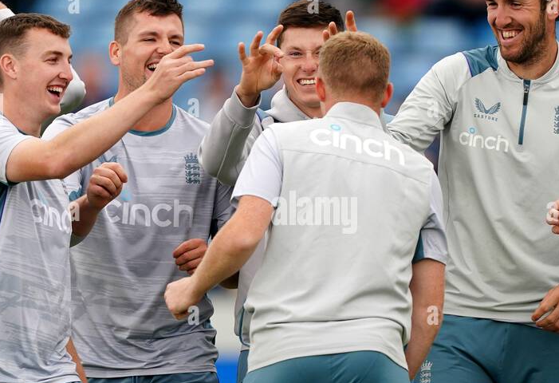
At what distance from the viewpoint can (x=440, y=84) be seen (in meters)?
5.56

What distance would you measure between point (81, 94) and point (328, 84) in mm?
1733

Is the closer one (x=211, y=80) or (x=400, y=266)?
(x=400, y=266)

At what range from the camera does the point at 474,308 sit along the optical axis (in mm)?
5451

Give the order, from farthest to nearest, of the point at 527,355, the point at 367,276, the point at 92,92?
the point at 92,92 > the point at 527,355 > the point at 367,276

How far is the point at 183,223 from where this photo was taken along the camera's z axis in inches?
219

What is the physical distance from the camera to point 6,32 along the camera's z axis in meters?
4.92

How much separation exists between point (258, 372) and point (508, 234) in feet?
5.17

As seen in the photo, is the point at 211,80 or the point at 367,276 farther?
the point at 211,80

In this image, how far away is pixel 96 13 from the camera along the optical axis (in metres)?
12.5

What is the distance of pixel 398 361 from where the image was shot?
171 inches

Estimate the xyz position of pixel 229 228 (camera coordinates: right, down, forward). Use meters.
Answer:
(-0.16, 0.12, 4.30)

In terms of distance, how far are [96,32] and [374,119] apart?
8.05 meters

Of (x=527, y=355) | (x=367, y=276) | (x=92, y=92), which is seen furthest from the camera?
(x=92, y=92)

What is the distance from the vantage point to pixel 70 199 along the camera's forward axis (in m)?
5.31

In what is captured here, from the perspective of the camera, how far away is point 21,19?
16.2 ft

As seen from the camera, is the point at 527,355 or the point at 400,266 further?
the point at 527,355

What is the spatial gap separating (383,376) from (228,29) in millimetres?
8435

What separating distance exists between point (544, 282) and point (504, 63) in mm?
926

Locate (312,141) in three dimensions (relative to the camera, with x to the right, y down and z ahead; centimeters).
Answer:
(11, -16, 439)

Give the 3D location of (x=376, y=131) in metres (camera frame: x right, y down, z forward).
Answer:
(0.32, -0.20, 4.50)

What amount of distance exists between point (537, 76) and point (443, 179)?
1.88ft

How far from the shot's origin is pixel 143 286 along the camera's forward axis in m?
5.52
